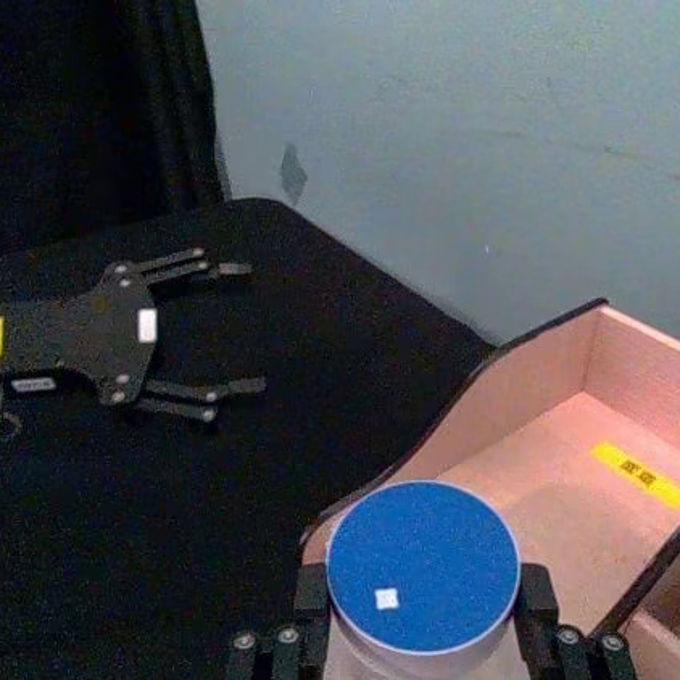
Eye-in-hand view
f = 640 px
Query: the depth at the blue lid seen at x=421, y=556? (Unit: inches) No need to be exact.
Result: 6 inches
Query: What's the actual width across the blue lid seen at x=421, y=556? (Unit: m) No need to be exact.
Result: 0.04 meters
